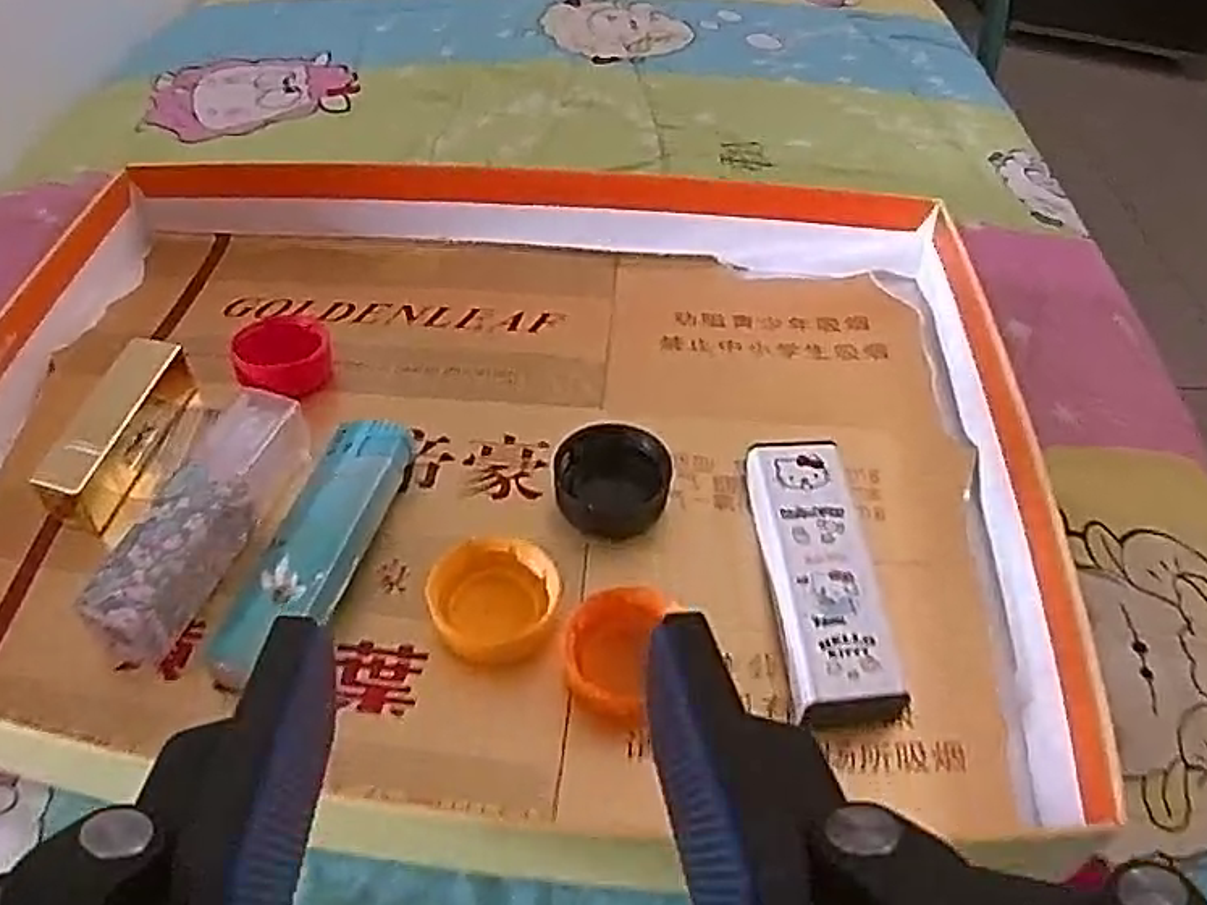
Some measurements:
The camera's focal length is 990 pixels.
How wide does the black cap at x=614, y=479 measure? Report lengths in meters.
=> roughly 0.03 meters
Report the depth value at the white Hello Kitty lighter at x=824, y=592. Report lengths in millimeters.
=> roughly 220 millimeters
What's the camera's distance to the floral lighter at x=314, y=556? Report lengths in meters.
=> roughly 0.23 meters
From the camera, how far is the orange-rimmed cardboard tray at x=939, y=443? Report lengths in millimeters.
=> roughly 269 millimeters
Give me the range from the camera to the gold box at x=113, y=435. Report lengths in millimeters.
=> roughly 261 millimeters
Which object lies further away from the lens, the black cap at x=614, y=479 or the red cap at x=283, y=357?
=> the red cap
